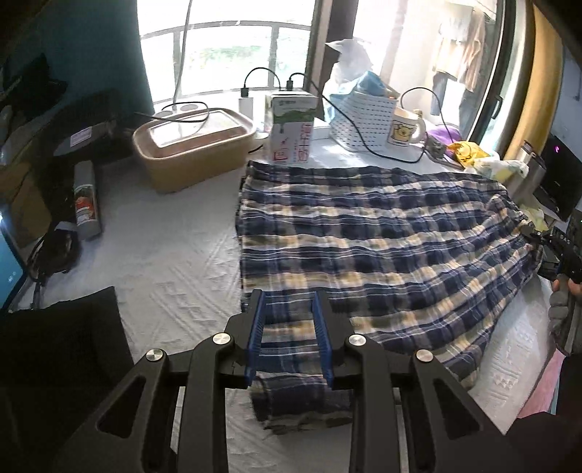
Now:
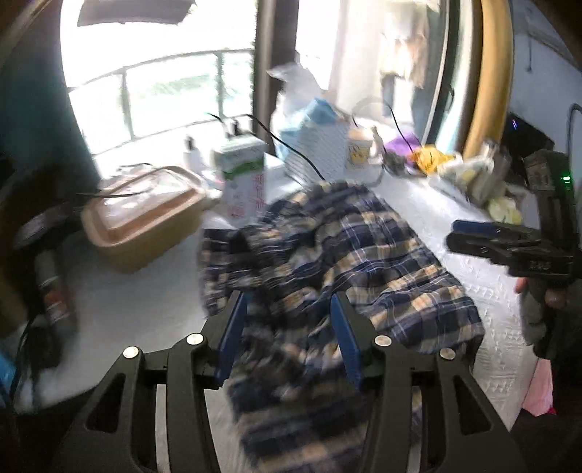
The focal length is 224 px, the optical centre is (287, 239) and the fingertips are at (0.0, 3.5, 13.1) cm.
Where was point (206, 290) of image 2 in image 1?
[242, 207]
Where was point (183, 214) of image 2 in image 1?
[229, 147]
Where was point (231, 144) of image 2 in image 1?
[284, 92]
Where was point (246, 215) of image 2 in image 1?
[288, 161]
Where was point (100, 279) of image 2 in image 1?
[135, 195]
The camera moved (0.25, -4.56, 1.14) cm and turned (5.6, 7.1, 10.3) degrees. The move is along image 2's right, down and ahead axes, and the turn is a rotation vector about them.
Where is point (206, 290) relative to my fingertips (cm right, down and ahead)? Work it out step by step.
Same point in image 1: (242, 207)
Lens distortion: too large to triangulate
Depth ≈ 20.2 cm
Right of the camera ≈ -7.9 cm
Down from the camera ≈ 4.9 cm
From the fingertips = (right, down, depth) − fingertips = (-7.9, 4.9, 20.2) − (0.0, 3.5, 13.1) = (-7.9, 1.4, 7.1) cm
If I closed now, would that point be between the fingertips? no
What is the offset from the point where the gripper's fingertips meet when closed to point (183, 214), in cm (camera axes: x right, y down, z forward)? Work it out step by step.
Same point in image 1: (229, 147)
Lens distortion: too large to triangulate
Depth ≈ 24.9 cm
Right of the camera ≈ -12.5 cm
Down from the camera ≈ -3.0 cm
From the fingertips = (right, down, depth) − fingertips = (-12.5, -3.0, 24.9) − (0.0, 3.5, 13.1) = (-12.5, -6.5, 11.8) cm
If I closed now, would that point be between the fingertips? no
